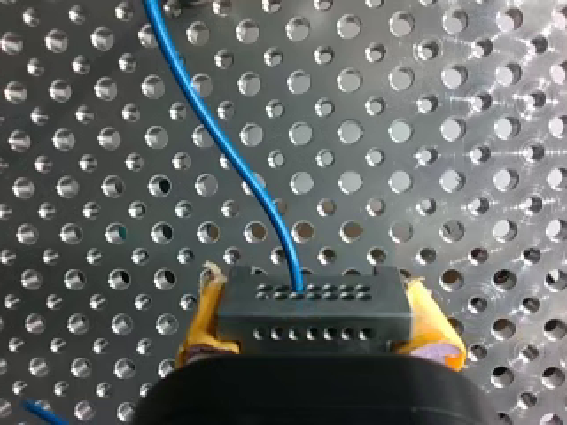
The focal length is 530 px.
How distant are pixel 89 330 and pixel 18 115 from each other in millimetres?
97

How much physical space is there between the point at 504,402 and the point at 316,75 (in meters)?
0.154

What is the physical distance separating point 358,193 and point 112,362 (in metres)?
0.131

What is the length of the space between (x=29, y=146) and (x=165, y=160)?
6.0cm

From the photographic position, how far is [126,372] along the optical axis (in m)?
0.240

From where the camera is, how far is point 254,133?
0.222 m

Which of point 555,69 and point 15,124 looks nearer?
point 555,69

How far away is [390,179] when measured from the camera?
8.43 inches

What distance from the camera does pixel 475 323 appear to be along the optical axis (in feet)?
0.702

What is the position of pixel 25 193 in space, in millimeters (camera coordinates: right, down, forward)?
(-111, -8, 237)

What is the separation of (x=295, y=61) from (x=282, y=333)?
0.133m

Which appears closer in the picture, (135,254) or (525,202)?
(525,202)

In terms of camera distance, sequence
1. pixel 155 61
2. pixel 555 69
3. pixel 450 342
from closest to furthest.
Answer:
pixel 450 342 → pixel 555 69 → pixel 155 61

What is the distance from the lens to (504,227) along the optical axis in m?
0.212

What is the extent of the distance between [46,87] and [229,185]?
8.7 cm

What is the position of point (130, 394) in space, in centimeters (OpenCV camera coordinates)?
(-6.8, 8.1, 23.8)

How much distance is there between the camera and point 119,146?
0.228 m

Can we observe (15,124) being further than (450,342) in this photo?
Yes

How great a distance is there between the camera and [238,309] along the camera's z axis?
11.4 centimetres

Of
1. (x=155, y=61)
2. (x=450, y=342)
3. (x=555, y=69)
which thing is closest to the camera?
(x=450, y=342)

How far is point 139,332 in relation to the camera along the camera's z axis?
235 mm

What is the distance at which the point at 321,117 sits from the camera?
21.4 centimetres

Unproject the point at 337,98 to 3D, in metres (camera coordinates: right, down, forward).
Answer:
(0.022, -0.045, 0.213)
